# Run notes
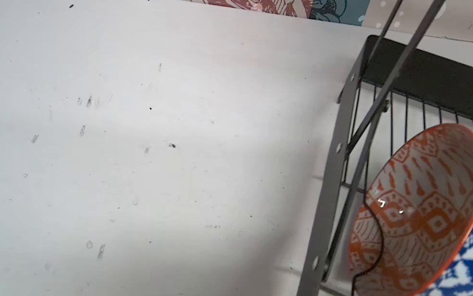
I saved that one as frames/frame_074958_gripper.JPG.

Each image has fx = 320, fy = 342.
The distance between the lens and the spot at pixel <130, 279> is 22.3 cm.
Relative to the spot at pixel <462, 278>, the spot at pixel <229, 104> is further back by 17.8 cm.
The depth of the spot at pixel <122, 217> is 25.1 cm.
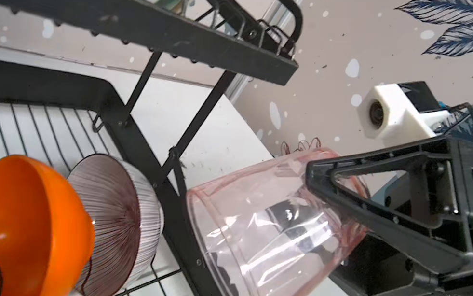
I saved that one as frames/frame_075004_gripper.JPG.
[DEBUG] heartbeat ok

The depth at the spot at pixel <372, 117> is 26.3 cm.
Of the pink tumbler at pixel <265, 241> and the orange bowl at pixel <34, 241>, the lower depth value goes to the pink tumbler.
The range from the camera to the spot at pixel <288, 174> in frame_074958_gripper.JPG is 30.5 cm.
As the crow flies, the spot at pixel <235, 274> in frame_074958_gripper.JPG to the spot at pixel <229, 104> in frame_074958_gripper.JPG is 17.5 cm.
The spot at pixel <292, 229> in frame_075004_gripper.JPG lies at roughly 16.9 cm from the camera.
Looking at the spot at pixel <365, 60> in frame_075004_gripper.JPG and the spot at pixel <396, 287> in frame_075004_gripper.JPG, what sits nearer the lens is the spot at pixel <396, 287> in frame_075004_gripper.JPG.
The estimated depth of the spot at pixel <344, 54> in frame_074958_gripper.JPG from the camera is 44.6 cm.
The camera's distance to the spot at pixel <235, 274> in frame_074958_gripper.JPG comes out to 23.7 cm.
